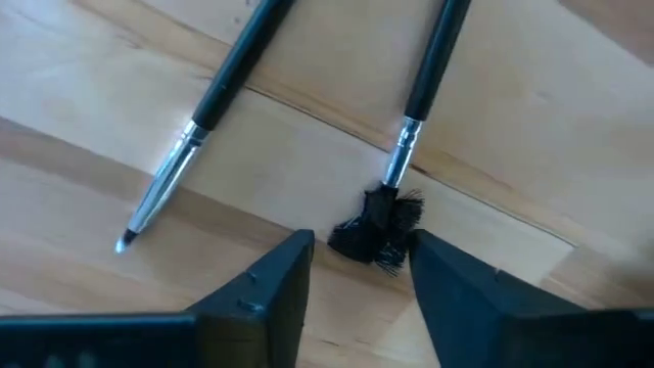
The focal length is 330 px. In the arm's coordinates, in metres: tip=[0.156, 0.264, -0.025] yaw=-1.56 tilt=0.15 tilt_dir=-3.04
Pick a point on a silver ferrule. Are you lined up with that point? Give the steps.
Silver ferrule: at (401, 157)
Spot straight below the gripper: (365, 240)
Error right in the image: about 0.007 m
Error up in the image: about 0.033 m
Image right, in the arm's axes = (cos(yaw), sin(yaw)) = (cos(-1.56), sin(-1.56)) = (0.011, -1.000)
Image up, in the arm's axes = (-sin(yaw), cos(yaw)) = (1.000, 0.011)
Move = error right * image right + error up * image up = 0.007 * (0.011, -1.000) + 0.033 * (1.000, 0.011) = (0.033, -0.007) m
New position = tip + move = (0.156, 0.264) + (0.033, -0.007) = (0.189, 0.257) m
Distance to move = sqrt(0.033^2 + (-0.007)^2) = 0.034 m
Lined up (within 0.02 m)? 0.034 >= 0.02, so no
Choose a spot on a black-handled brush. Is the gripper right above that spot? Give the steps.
Black-handled brush: at (366, 238)
Spot straight below the gripper: (365, 240)
Error right in the image: about -0.001 m
Error up in the image: about 0.008 m
Image right, in the arm's axes = (cos(yaw), sin(yaw)) = (cos(-1.56), sin(-1.56)) = (0.011, -1.000)
Image up, in the arm's axes = (-sin(yaw), cos(yaw)) = (1.000, 0.011)
Move = error right * image right + error up * image up = -0.001 * (0.011, -1.000) + 0.008 * (1.000, 0.011) = (0.008, 0.001) m
New position = tip + move = (0.156, 0.264) + (0.008, 0.001) = (0.164, 0.265) m
Distance to move = sqrt(0.008^2 + 0.001^2) = 0.008 m
Lined up (within 0.02 m)? 0.008 < 0.02, so yes
